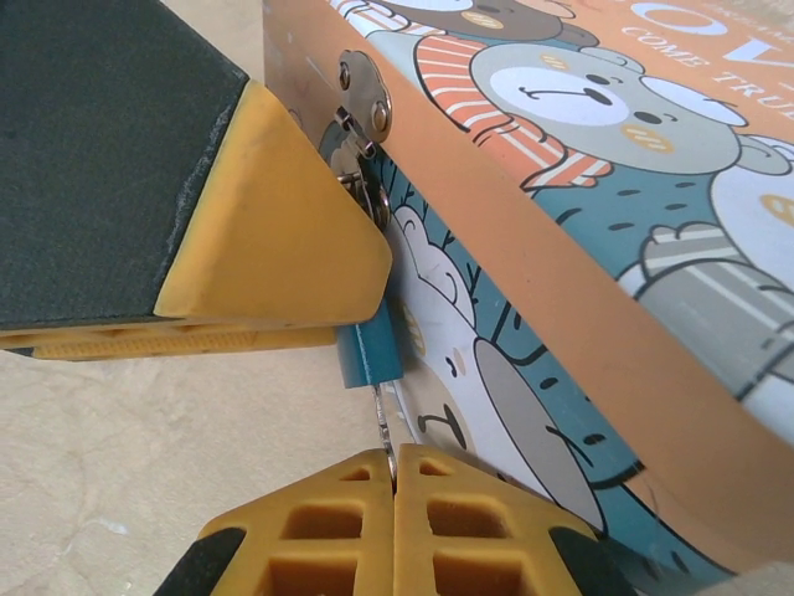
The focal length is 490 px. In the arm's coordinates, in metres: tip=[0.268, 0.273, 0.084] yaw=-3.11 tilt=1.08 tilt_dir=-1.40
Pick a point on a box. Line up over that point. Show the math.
Box: pixel (579, 167)
Where the gripper would land: (454, 530)
Gap right in the picture ≈ 0.036 m
Gap up in the picture ≈ 0.023 m
Picture right, in the arm's axes = (cos(yaw), sin(yaw)) = (cos(-3.11), sin(-3.11)) = (-1.000, -0.032)
Picture up, in the arm's axes = (-sin(yaw), cos(yaw)) = (0.032, -1.000)
Move = gap right × picture right + gap up × picture up = 0.036 × (-1.000, -0.032) + 0.023 × (0.032, -1.000) = (-0.035, -0.024) m
Target = tip + move = (0.268, 0.273) + (-0.035, -0.024) = (0.233, 0.249) m
Length of the move = √((-0.035)² + (-0.024)²) = 0.042 m
Lined up before the move (within 0.02 m)? 0.042 ≥ 0.02, so no
